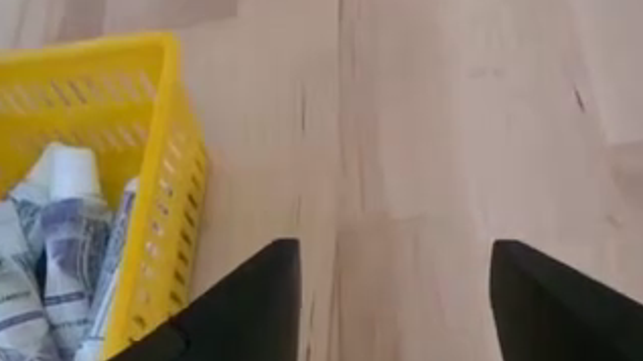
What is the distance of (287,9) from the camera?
11.15 inches

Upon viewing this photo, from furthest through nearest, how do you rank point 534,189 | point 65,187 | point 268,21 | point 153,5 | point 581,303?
point 153,5 > point 268,21 > point 65,187 > point 534,189 > point 581,303

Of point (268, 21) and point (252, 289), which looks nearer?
point (252, 289)

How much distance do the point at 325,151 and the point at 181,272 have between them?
0.221ft

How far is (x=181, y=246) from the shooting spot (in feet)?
0.736

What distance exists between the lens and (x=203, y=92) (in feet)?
0.897

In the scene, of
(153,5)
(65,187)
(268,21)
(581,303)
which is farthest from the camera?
(153,5)

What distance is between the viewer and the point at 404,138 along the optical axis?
9.36 inches

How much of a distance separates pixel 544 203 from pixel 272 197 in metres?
0.095

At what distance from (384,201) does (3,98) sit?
0.145m

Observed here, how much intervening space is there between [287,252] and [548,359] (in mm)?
41

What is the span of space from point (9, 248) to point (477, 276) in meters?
0.158

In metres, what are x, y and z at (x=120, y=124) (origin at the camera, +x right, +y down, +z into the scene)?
(-0.075, -0.021, 0.247)

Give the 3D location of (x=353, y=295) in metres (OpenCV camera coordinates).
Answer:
(0.011, 0.037, 0.216)

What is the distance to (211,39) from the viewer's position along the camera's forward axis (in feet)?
0.941

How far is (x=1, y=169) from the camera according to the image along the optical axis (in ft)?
0.874

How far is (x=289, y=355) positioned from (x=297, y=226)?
13.8cm

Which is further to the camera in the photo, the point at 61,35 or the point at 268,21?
the point at 61,35

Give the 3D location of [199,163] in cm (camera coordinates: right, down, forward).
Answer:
(-4.5, -0.7, 24.5)

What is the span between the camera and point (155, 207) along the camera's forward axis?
0.195 m

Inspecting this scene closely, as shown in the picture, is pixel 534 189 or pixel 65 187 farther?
pixel 65 187

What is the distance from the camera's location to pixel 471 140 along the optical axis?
0.230 m

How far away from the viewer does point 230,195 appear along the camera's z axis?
0.809 feet
